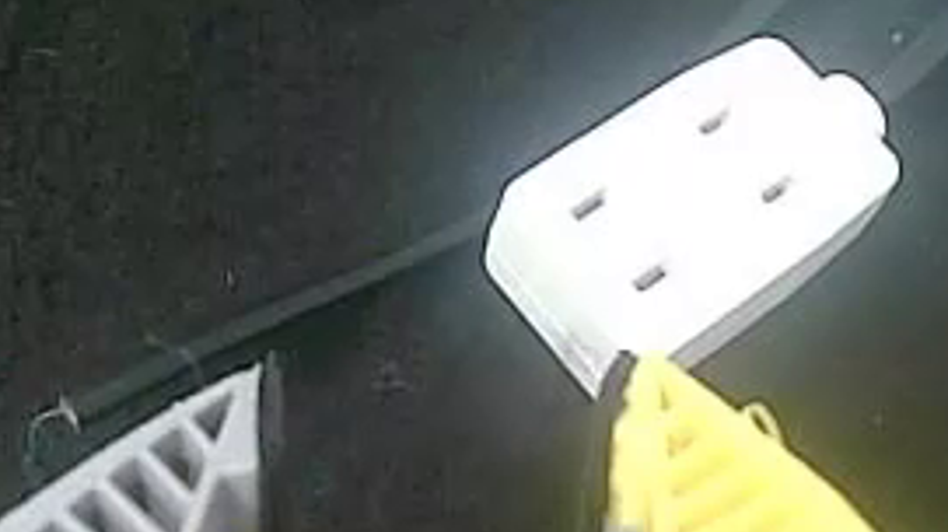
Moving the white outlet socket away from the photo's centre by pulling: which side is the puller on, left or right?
right
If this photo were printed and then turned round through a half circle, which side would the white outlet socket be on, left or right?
left
